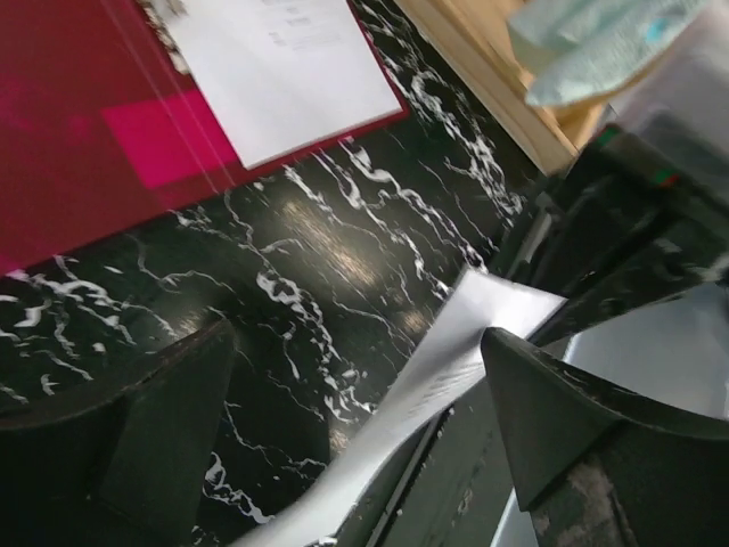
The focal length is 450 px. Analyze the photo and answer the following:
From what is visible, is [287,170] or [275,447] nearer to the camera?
[275,447]

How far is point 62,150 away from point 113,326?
14.0 cm

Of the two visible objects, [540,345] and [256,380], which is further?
[256,380]

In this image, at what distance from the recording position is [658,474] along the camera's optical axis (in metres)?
0.06

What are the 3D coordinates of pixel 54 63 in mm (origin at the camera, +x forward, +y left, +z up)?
(345, 245, 168)

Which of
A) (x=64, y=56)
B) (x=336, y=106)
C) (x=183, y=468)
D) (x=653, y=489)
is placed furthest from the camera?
(x=336, y=106)

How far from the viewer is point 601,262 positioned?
0.571 ft

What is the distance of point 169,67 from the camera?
1.277 feet

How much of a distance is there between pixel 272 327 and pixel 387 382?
13.0 centimetres

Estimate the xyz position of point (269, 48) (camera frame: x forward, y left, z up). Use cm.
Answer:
(44.1, 9.7, 22.9)

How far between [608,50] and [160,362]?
0.52 metres

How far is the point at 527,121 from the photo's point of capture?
0.57 m

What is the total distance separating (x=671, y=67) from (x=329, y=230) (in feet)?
1.16

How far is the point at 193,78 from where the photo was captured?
15.68 inches

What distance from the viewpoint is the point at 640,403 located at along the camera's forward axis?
0.08 meters

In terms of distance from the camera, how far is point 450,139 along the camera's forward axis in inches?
21.54

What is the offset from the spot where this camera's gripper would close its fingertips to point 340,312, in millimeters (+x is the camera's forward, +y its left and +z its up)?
(282, 23, -15)

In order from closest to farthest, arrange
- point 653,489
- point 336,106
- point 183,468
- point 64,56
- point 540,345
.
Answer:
point 653,489 → point 183,468 → point 540,345 → point 64,56 → point 336,106

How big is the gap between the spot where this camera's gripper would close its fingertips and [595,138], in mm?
112

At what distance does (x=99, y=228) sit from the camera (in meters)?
0.34

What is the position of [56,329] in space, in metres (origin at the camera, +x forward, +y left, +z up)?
(0.316, 0.223, -0.038)

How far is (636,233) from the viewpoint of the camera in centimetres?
15.5

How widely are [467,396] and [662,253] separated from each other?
0.36 meters

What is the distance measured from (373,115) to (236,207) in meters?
0.20

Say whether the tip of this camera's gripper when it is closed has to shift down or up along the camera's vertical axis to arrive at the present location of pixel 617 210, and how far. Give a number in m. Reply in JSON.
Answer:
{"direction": "up", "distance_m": 0.043}

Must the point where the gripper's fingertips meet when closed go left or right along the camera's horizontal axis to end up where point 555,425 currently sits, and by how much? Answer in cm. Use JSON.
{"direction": "right", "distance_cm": 4.2}
